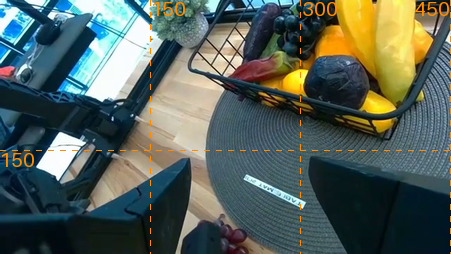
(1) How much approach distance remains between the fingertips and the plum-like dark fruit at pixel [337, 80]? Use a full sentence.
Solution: The axial distance from the jaws to the plum-like dark fruit at pixel [337, 80] is 5 inches.
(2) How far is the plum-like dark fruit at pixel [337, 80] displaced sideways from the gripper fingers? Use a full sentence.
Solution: In the left-right direction, the plum-like dark fruit at pixel [337, 80] is displaced from the claw by 4 inches to the right.
